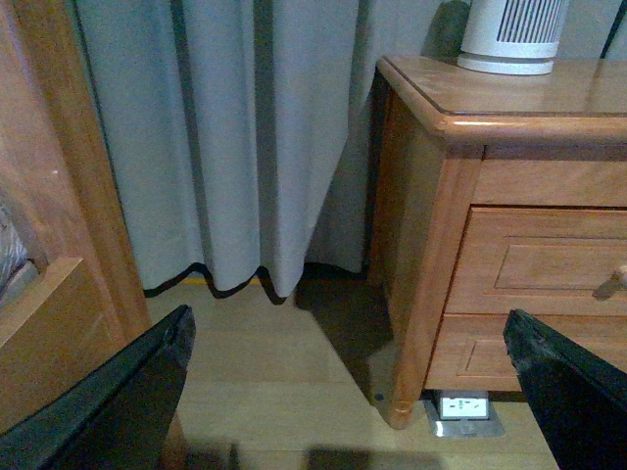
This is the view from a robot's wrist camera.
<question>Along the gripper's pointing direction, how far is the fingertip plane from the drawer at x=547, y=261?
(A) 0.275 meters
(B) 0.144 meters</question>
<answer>A</answer>
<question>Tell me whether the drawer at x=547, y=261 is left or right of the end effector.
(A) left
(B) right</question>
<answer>B</answer>
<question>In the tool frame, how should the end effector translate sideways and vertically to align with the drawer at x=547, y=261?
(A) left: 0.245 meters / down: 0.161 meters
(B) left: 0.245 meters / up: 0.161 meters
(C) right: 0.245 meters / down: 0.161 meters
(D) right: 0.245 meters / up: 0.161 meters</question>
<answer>C</answer>
